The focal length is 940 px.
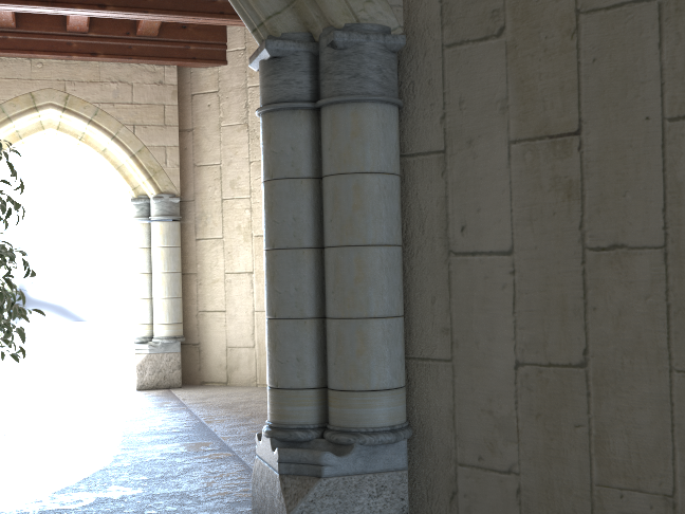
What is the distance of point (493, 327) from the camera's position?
290 cm

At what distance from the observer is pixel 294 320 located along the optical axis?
10.2 feet

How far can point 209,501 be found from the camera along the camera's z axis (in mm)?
4062

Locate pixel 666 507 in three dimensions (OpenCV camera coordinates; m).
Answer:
(0.88, 0.68, 2.50)

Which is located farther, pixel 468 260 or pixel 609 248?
pixel 468 260

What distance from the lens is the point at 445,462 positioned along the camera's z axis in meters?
3.04

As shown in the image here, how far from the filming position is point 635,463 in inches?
101

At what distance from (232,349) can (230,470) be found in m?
3.91

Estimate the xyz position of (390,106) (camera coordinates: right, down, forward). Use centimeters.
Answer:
(16, -49, 305)

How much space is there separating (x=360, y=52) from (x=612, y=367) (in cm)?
126

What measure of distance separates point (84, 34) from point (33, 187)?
2.35 metres

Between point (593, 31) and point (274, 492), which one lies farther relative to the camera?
point (274, 492)

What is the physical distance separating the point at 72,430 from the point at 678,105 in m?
4.84

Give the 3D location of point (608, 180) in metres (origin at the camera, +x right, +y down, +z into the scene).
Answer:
(0.75, -0.22, 2.63)

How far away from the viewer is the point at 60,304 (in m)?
10.1

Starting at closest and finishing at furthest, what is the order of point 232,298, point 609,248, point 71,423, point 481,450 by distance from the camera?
point 609,248 < point 481,450 < point 71,423 < point 232,298

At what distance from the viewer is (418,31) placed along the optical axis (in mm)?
3123

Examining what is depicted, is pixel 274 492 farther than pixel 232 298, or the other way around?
pixel 232 298

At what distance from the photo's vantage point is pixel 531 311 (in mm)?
2807

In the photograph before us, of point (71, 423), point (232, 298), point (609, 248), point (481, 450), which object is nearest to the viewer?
point (609, 248)

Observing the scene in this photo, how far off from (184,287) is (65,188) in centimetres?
219

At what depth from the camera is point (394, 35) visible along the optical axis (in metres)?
3.04

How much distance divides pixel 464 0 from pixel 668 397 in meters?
1.38
